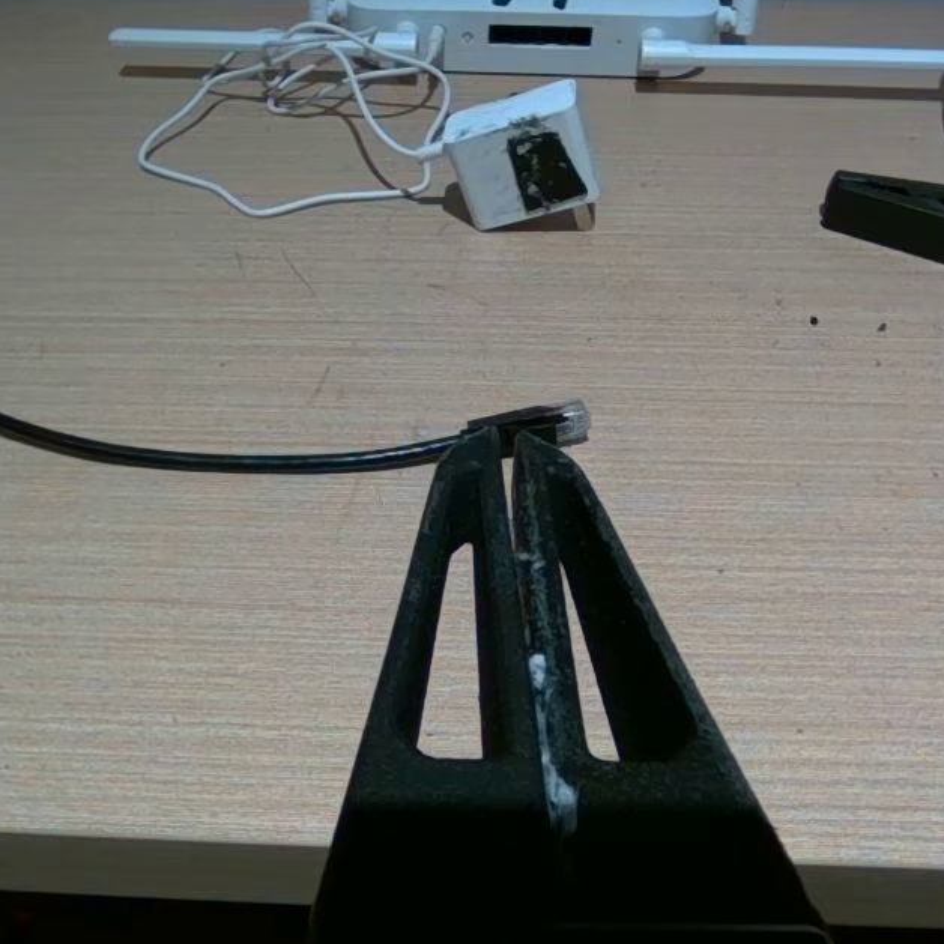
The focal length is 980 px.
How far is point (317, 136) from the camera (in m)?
0.525
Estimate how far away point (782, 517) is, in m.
0.346
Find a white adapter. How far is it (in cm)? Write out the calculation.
Pixel: (517, 137)
Endpoints: (458, 179), (588, 149)
Size in the image = sqrt((588 - 458)^2 + (179 - 149)^2) = 133 px
True size ≈ 5.9 cm
Distance from the camera = focal length * true size / size in the image = 980 * 5.9 / 133 = 43.5 cm
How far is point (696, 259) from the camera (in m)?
0.448
